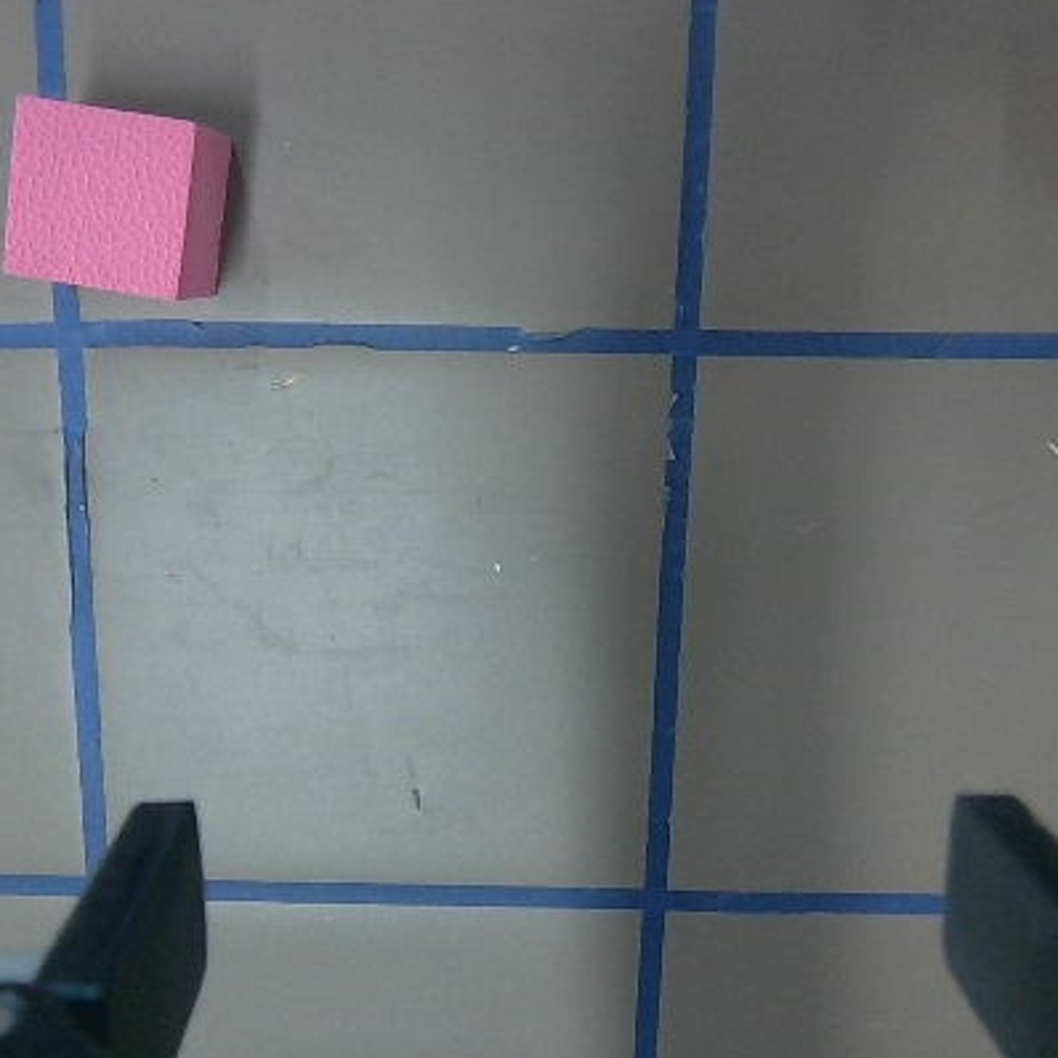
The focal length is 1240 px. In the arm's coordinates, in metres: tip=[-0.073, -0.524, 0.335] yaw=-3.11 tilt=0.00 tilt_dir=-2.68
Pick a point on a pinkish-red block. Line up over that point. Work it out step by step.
Pinkish-red block: pixel (118, 192)
Spot straight below the gripper: (532, 435)
Offset right in the image ≈ -0.138 m
Offset up in the image ≈ 0.093 m
Image right, in the arm's axes = (cos(yaw), sin(yaw)) = (cos(-3.11), sin(-3.11)) = (-1.000, -0.032)
Image up, in the arm's axes = (-sin(yaw), cos(yaw)) = (0.032, -1.000)
Move = offset right × image right + offset up × image up = -0.138 × (-1.000, -0.032) + 0.093 × (0.032, -1.000) = (0.141, -0.089) m
Goal = tip + move = (-0.073, -0.524) + (0.141, -0.089) = (0.068, -0.613) m
Length of the move = √(0.141² + (-0.089)²) = 0.167 m
Lined up to begin with (within 0.02 m)? 0.167 ≥ 0.02, so no
